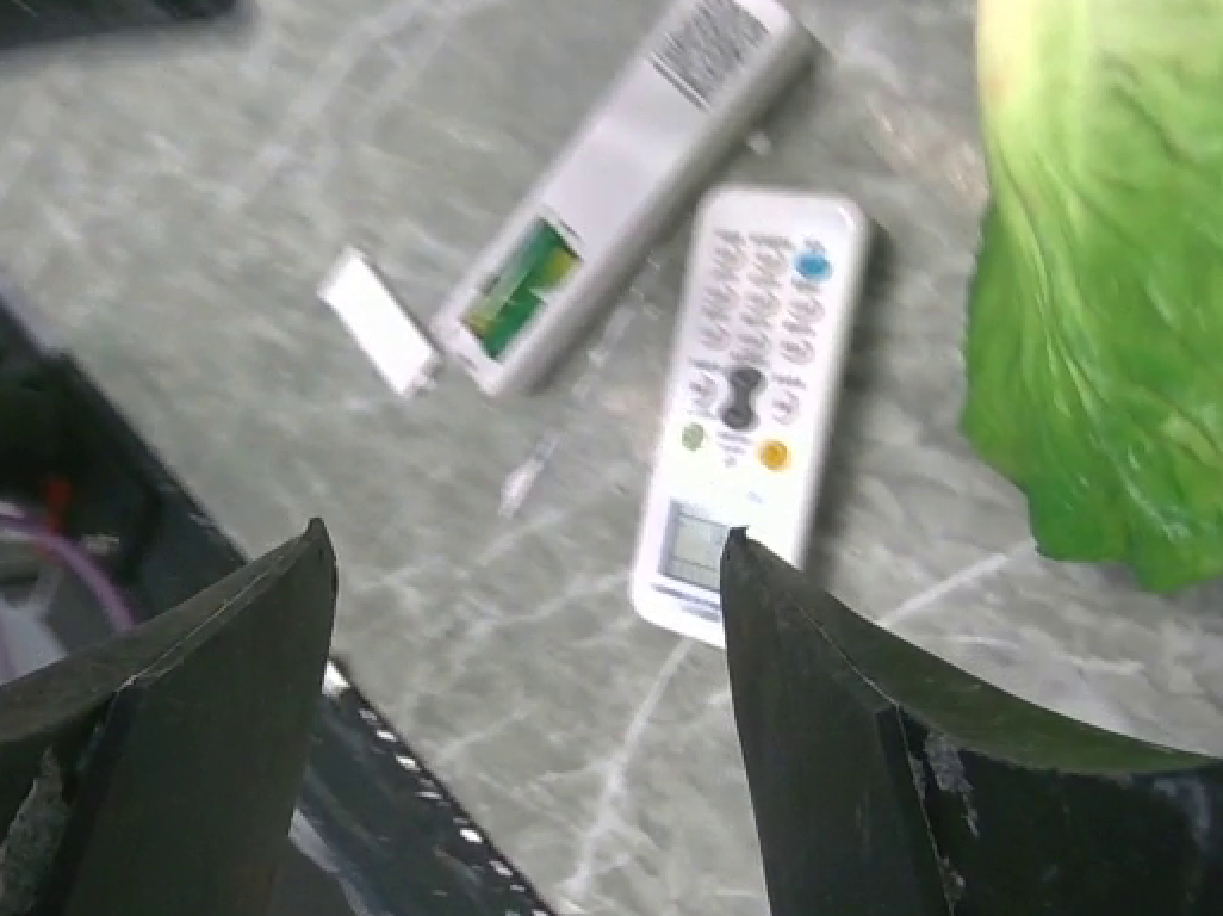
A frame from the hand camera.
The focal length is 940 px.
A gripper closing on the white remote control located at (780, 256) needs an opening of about 4.9 cm.
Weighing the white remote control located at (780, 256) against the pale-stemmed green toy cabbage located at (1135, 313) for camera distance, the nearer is the pale-stemmed green toy cabbage.
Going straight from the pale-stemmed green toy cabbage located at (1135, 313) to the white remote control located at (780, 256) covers 10.7 cm.
